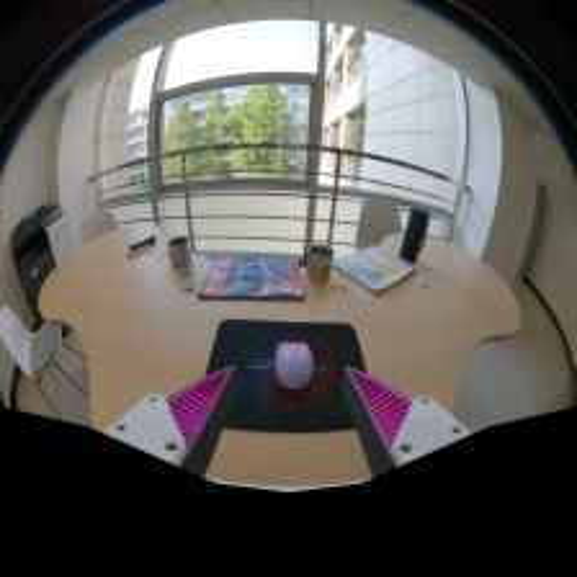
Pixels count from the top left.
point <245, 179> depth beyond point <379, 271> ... 1.08 meters.
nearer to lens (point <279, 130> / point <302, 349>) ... Point <302, 349>.
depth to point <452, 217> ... 1.80 meters.
